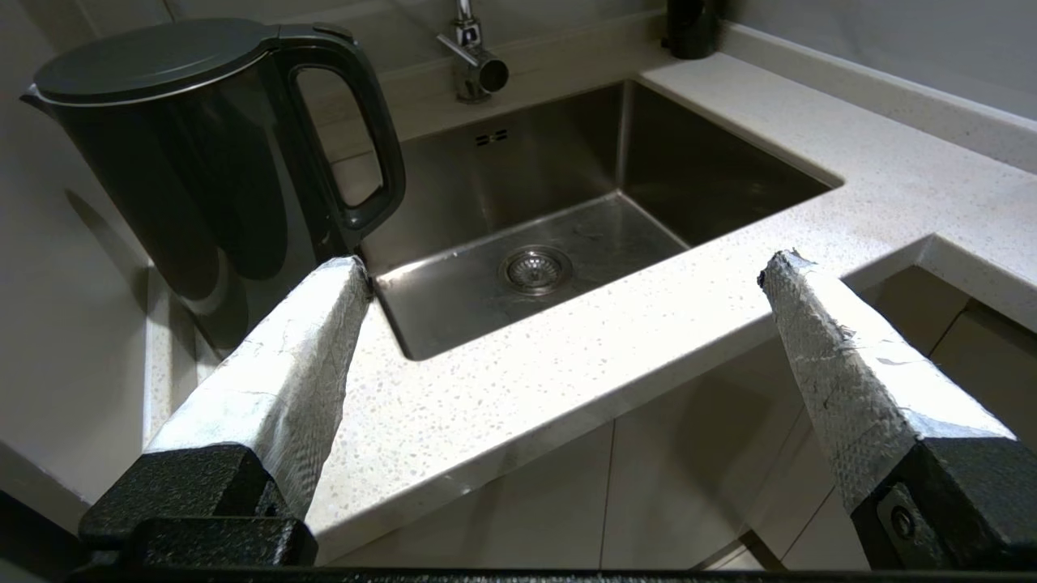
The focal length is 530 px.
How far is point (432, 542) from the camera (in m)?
0.41
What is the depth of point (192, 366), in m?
0.42
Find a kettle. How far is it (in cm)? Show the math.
Position in the image: (203, 163)
Opposite edges: (123, 218), (354, 39)
Apparent size = sqrt((354 - 123)^2 + (218 - 39)^2) = 292 px
Physical size: about 18.1 cm
Distance = focal length * physical size / apparent size = 530 * 18.1 / 292 = 32.9 cm
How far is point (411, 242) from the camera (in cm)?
80.9
